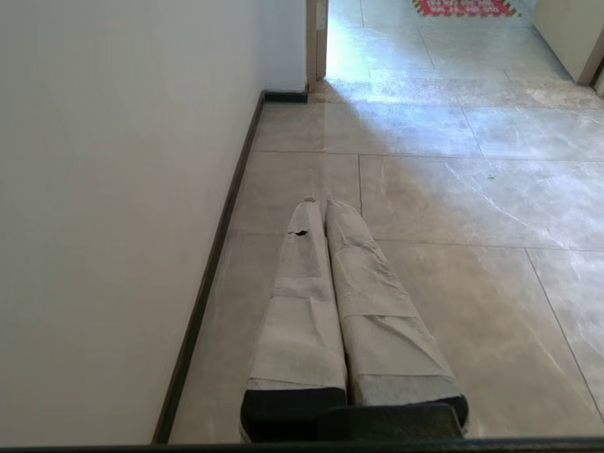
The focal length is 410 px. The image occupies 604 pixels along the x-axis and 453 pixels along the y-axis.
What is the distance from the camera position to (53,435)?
406 millimetres

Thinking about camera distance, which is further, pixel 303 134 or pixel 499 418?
pixel 303 134

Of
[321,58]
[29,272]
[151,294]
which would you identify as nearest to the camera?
[29,272]

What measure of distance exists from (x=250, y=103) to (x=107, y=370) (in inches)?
41.79

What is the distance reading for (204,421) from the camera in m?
0.721

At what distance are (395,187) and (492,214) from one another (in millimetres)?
273

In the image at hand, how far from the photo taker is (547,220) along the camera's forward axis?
3.688 feet

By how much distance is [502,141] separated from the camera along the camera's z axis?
1423 mm

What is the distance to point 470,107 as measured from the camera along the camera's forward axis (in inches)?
63.28

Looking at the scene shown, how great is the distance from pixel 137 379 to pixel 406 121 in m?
1.283

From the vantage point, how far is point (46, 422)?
15.58 inches

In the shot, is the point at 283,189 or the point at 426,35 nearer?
the point at 283,189

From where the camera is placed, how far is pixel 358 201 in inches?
46.67

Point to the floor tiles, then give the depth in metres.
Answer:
(481, 302), 0.921 metres

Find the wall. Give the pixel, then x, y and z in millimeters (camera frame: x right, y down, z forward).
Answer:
[41,220], at (-245, -6, 377)

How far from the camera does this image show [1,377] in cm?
33.5

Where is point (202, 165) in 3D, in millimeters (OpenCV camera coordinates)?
(-216, -131, 887)

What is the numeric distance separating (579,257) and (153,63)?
1039 mm

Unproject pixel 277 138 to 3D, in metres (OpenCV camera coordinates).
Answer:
(-0.089, -0.308, 1.447)
